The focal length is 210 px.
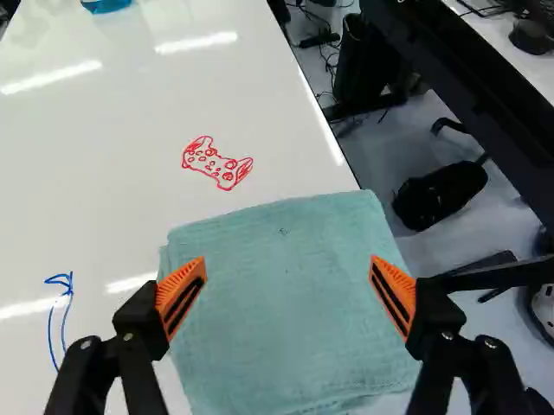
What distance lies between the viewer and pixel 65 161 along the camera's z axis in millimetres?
285

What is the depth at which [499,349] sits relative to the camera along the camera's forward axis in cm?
9.3

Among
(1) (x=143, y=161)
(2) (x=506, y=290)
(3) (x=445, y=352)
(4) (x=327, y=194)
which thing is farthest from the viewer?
(2) (x=506, y=290)

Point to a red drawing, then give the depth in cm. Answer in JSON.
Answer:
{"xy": [216, 163], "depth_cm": 28.1}

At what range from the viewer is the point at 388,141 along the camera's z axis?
1.260m

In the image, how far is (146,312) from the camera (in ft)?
0.338

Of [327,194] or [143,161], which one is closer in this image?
[327,194]

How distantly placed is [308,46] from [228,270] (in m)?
1.941

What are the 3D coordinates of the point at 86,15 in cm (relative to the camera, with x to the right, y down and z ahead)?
(-44.9, -45.6, 43.1)

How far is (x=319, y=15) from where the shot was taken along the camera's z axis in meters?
1.477

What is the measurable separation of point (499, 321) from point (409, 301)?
122.2cm

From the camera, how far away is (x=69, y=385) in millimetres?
81

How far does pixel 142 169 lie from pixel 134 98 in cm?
14.6

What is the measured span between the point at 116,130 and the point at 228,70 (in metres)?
0.203

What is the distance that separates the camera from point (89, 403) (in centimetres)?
8.4

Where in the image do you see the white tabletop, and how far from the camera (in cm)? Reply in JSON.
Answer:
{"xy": [112, 173], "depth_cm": 27.6}

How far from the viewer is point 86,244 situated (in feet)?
0.788

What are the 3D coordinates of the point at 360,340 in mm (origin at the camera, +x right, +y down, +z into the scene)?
(68, 111, 183)

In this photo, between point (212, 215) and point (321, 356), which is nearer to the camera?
point (321, 356)
